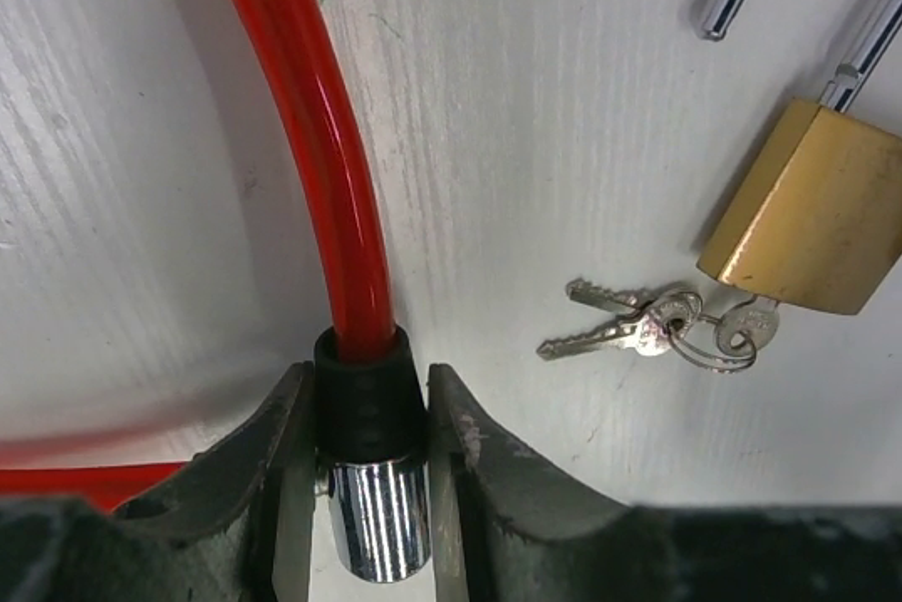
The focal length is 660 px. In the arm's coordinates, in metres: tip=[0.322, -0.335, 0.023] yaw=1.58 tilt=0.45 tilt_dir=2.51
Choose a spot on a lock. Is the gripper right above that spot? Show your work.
Lock: at (810, 233)
Spot straight below the gripper: (372, 376)
Offset right in the picture ≈ 0.107 m
Offset up in the picture ≈ 0.026 m
Picture right, in the arm's axes = (cos(yaw), sin(yaw)) = (cos(1.58), sin(1.58)) = (-0.009, 1.000)
Picture up, in the arm's axes = (-sin(yaw), cos(yaw)) = (-1.000, -0.009)
Move = offset right × picture right + offset up × picture up = 0.107 × (-0.009, 1.000) + 0.026 × (-1.000, -0.009) = (-0.027, 0.107) m
New position = tip + move = (0.322, -0.335) + (-0.027, 0.107) = (0.295, -0.228) m
Length of the move = √((-0.027)² + 0.107²) = 0.110 m
Lined up (within 0.02 m)? 0.110 ≥ 0.02, so no
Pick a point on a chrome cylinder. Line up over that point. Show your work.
Chrome cylinder: at (378, 498)
Spot straight below the gripper: (372, 376)
Offset right in the picture ≈ -0.005 m
Offset up in the picture ≈ -0.015 m
Picture right, in the arm's axes = (cos(yaw), sin(yaw)) = (cos(1.58), sin(1.58)) = (-0.009, 1.000)
Picture up, in the arm's axes = (-sin(yaw), cos(yaw)) = (-1.000, -0.009)
Move = offset right × picture right + offset up × picture up = -0.005 × (-0.009, 1.000) + (-0.015) × (-1.000, -0.009) = (0.015, -0.005) m
New position = tip + move = (0.322, -0.335) + (0.015, -0.005) = (0.337, -0.340) m
Length of the move = √(0.015² + (-0.005)²) = 0.016 m
Already lined up (within 0.02 m)? 0.016 < 0.02, so yes
